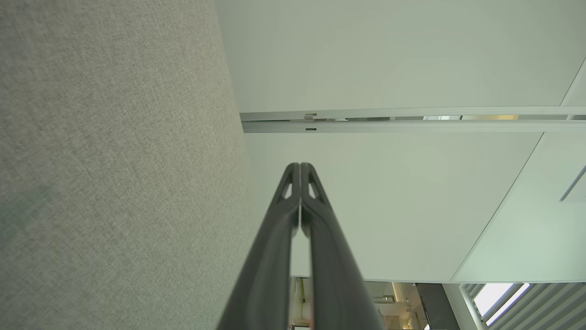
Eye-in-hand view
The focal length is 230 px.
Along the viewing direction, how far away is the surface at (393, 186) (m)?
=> 0.805 meters
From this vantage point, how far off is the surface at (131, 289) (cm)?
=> 16.2 centimeters
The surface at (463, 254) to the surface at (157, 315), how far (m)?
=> 1.199 meters
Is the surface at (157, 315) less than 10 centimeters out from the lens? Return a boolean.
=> False
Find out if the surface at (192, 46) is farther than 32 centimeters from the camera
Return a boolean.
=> False
